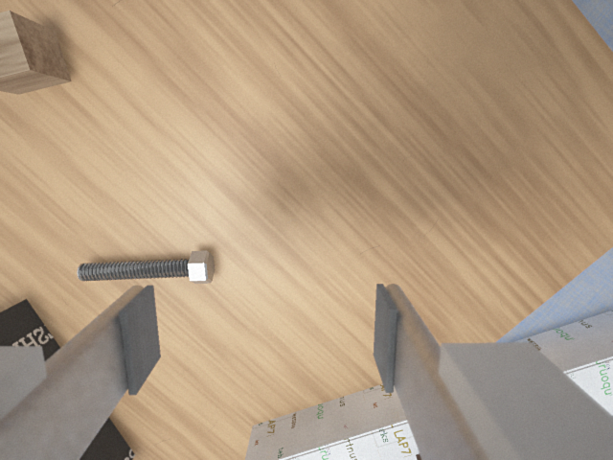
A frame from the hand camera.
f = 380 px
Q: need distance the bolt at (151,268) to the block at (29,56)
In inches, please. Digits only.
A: 4.3
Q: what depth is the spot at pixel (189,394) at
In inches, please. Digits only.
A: 8.8
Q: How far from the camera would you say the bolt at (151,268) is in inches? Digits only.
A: 7.7
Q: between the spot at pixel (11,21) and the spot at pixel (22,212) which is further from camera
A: spot at pixel (22,212)
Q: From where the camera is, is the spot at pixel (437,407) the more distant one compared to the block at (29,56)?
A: no
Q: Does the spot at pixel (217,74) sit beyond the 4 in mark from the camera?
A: yes
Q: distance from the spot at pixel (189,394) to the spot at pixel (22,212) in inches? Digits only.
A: 5.4
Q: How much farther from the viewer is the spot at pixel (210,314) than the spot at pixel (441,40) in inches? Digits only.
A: 1.3
